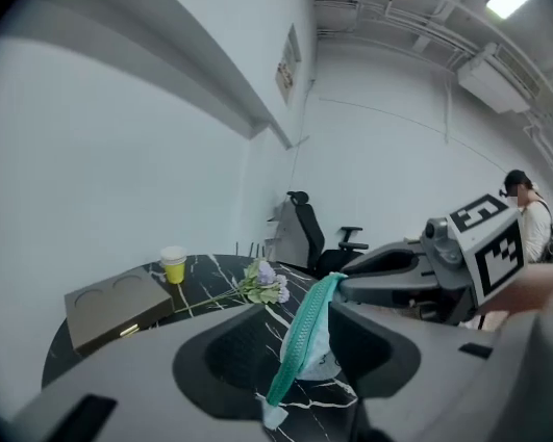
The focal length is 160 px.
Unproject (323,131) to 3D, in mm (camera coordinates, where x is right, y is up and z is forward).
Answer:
(502, 1009, 1574)

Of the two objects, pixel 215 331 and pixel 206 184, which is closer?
pixel 215 331

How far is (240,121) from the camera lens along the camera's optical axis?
0.887 metres

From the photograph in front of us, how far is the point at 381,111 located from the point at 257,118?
145.6 cm

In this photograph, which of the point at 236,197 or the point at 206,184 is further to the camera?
the point at 236,197

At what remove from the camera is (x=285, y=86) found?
1047mm

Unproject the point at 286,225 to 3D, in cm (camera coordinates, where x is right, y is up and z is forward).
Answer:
(12.0, -4.8, 180.8)

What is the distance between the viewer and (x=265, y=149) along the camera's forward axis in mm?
1092

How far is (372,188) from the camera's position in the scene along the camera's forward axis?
1.539 meters

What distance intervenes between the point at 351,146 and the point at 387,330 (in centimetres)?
187.7

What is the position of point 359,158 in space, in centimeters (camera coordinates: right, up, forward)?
(90.0, 70.1, 152.1)

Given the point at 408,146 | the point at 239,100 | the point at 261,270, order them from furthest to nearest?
the point at 408,146 → the point at 239,100 → the point at 261,270

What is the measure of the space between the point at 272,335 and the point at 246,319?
0.309m

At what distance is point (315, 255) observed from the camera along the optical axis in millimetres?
1448

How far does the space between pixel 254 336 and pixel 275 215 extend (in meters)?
1.694

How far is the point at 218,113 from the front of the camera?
0.691 meters

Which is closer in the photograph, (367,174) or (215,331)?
(215,331)

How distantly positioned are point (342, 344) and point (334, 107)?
2.058 meters

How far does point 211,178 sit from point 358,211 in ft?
4.975

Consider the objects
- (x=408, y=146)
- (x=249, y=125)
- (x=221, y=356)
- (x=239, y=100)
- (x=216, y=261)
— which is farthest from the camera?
(x=408, y=146)

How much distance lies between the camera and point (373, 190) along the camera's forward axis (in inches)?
60.59

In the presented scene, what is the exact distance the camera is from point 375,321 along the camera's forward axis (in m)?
0.064

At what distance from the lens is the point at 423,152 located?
128.4cm
